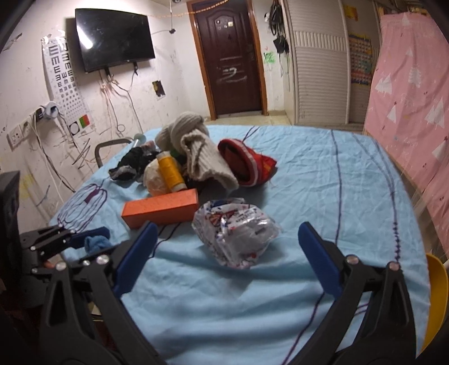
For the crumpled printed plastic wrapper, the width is 0.063 meters.
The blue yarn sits 0.145 meters from the camera.
